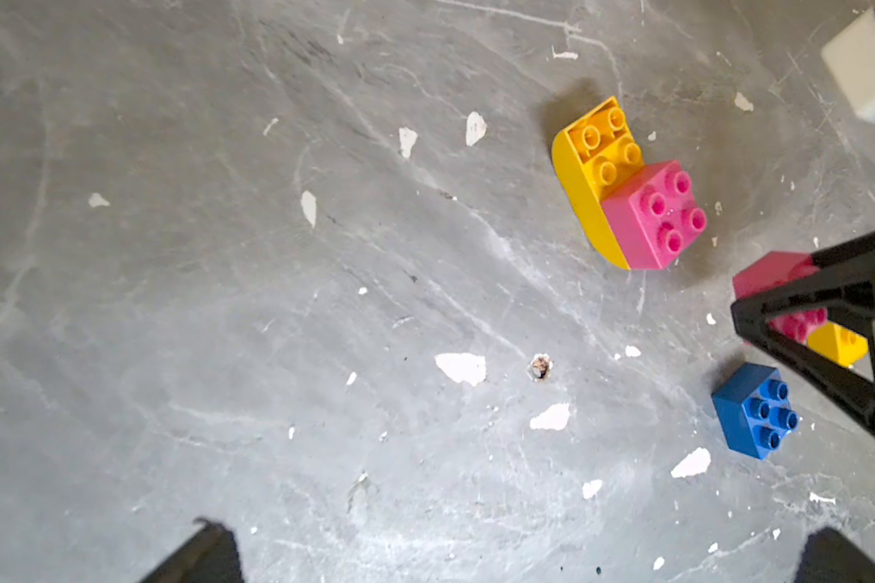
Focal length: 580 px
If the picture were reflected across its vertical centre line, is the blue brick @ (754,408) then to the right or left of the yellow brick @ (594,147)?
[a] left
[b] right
a
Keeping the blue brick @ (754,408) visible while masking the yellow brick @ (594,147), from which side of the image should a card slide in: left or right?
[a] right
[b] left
b
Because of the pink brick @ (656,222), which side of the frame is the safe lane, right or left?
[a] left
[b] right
a
